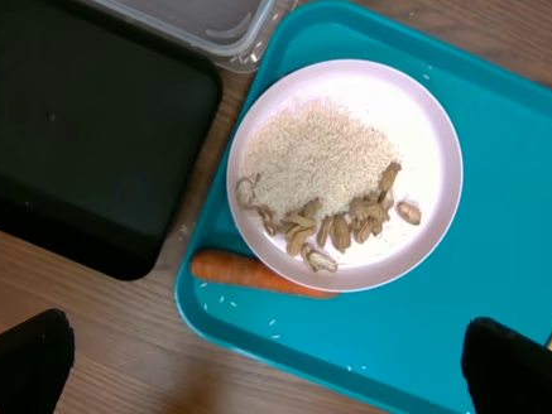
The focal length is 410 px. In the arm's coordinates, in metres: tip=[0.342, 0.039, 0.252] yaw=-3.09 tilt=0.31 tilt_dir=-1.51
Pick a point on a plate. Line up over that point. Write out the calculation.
Plate: pixel (382, 96)
Spot straight below the gripper: (269, 185)
Offset right in the image ≈ 0.089 m
Offset up in the image ≈ 0.073 m
Image right, in the arm's axes = (cos(yaw), sin(yaw)) = (cos(-3.09), sin(-3.09)) = (-0.999, -0.052)
Image up, in the arm's axes = (-sin(yaw), cos(yaw)) = (0.052, -0.999)
Move = offset right × image right + offset up × image up = 0.089 × (-0.999, -0.052) + 0.073 × (0.052, -0.999) = (-0.085, -0.078) m
Target = tip + move = (0.342, 0.039) + (-0.085, -0.078) = (0.257, -0.039) m
Length of the move = √((-0.085)² + (-0.078)²) = 0.115 m
Already lined up (within 0.02 m)? 0.115 ≥ 0.02, so no
